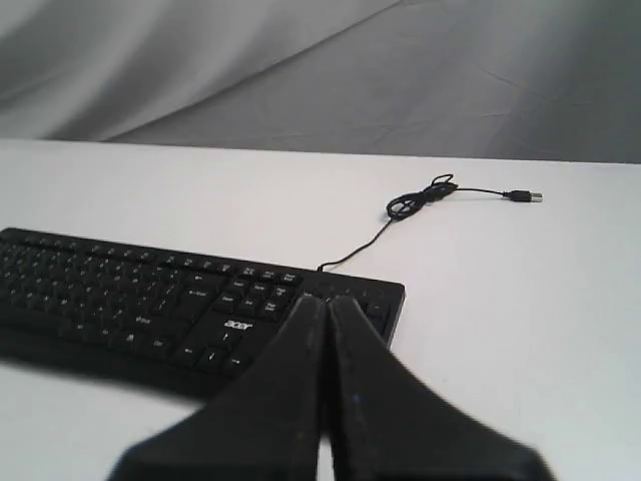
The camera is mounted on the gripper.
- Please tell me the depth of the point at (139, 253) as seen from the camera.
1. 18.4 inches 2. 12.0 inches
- 1
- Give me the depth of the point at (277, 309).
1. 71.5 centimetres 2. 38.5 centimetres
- 2
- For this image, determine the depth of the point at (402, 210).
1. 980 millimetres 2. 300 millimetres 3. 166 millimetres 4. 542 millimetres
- 4
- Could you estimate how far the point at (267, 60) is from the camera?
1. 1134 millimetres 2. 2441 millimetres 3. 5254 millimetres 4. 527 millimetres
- 1
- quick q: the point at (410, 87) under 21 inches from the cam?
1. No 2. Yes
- 1
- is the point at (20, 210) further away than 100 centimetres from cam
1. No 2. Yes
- 1
